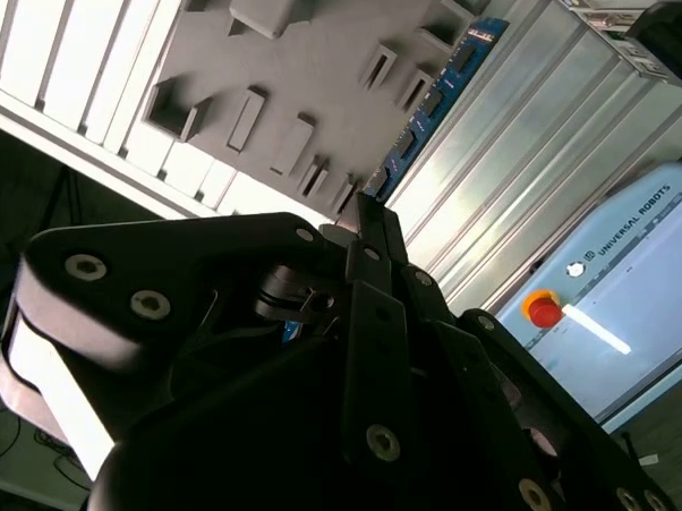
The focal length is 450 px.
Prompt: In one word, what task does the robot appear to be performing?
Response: Assembly

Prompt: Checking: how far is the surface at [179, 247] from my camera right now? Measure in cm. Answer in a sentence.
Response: Looking through the camera, the surface at [179, 247] is about 8.6 cm away.

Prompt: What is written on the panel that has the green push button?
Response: The push button on the panel is red, not green, and the panel reads "UNIVERSAL ROBOTS".

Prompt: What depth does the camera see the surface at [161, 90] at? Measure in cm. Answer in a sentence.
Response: The camera sees the surface at [161, 90] at a depth of 36.1 cm.

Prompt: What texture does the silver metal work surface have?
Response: Long parallel grooves

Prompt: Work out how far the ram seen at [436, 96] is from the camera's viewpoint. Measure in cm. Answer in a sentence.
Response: Seen from the camera, the ram seen at [436, 96] lies at a depth of 17.0 cm.

